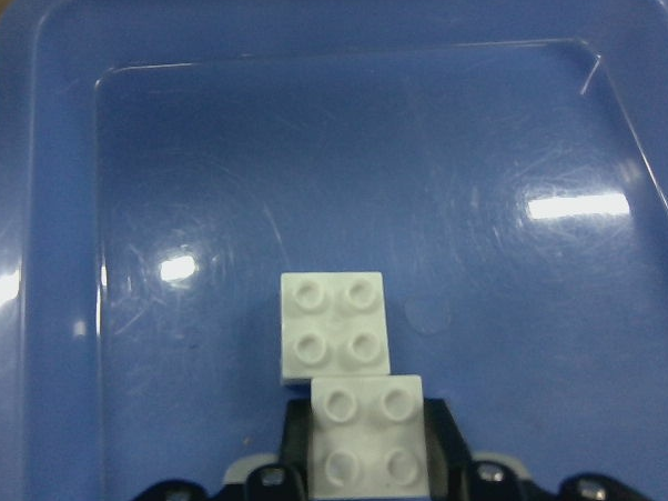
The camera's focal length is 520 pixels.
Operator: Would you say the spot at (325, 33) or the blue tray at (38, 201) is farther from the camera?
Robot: That would be the spot at (325, 33).
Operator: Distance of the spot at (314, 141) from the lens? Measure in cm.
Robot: It's roughly 20.1cm from the lens.
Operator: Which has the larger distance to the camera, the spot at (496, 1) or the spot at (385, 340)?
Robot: The more distant is the spot at (496, 1).
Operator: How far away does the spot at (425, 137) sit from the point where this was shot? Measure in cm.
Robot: I'd estimate 20.7cm.
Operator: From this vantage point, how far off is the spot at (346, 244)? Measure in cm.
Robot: Approximately 18.6cm.
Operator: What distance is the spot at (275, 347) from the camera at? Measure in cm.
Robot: The spot at (275, 347) sits about 17.0cm away.
